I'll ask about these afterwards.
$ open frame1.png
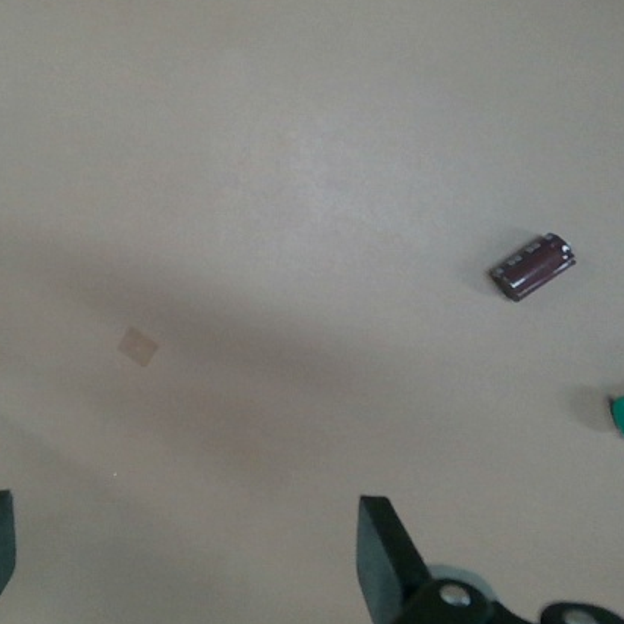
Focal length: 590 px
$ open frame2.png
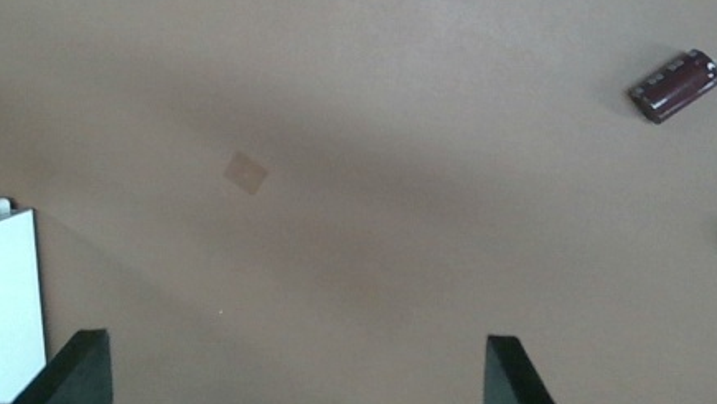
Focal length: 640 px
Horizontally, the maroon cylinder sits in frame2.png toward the right.
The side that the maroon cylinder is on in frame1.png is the right.
